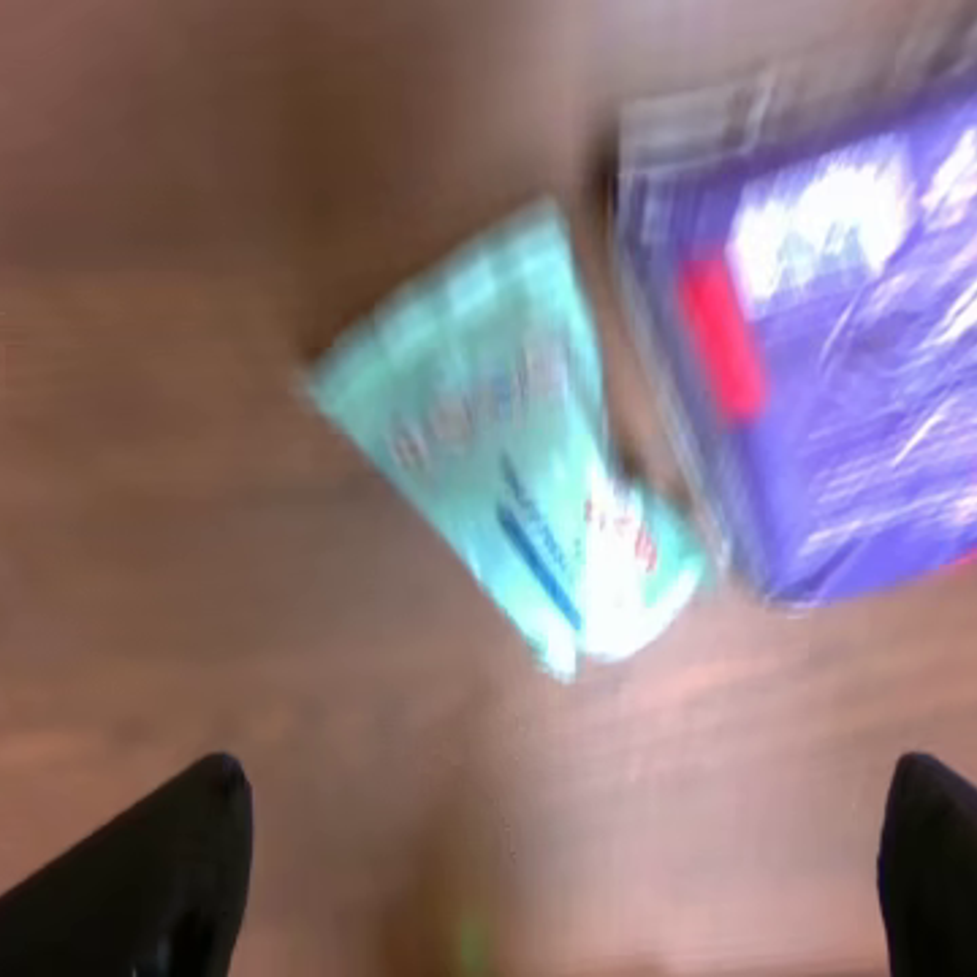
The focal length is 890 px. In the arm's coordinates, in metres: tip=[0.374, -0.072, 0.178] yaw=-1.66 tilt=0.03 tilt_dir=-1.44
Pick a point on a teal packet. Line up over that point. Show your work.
Teal packet: pixel (460, 384)
Where the gripper would land: (532, 346)
Gap right in the image: about -0.021 m
Gap up in the image: about -0.012 m
Image right, in the arm's axes = (cos(yaw), sin(yaw)) = (cos(-1.66), sin(-1.66)) = (-0.089, -0.996)
Image up, in the arm's axes = (-sin(yaw), cos(yaw)) = (0.996, -0.089)
Move = gap right * image right + gap up * image up = -0.021 * (-0.089, -0.996) + (-0.012) * (0.996, -0.089) = (-0.010, 0.022) m
Goal = tip + move = (0.374, -0.072) + (-0.010, 0.022) = (0.364, -0.050) m
Length of the move = sqrt((-0.010)^2 + 0.022^2) = 0.024 m
Lined up already (within 0.02 m)? 0.024 >= 0.02, so no
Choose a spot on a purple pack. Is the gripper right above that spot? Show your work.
Purple pack: pixel (948, 283)
Where the gripper would land: (532, 346)
Gap right in the image: about 0.097 m
Gap up in the image: about 0.027 m
Image right, in the arm's axes = (cos(yaw), sin(yaw)) = (cos(-1.66), sin(-1.66)) = (-0.089, -0.996)
Image up, in the arm's axes = (-sin(yaw), cos(yaw)) = (0.996, -0.089)
Move = gap right * image right + gap up * image up = 0.097 * (-0.089, -0.996) + 0.027 * (0.996, -0.089) = (0.018, -0.099) m
Goal = tip + move = (0.374, -0.072) + (0.018, -0.099) = (0.392, -0.171) m
Length of the move = sqrt(0.018^2 + (-0.099)^2) = 0.101 m
Lined up (within 0.02 m)? 0.101 >= 0.02, so no
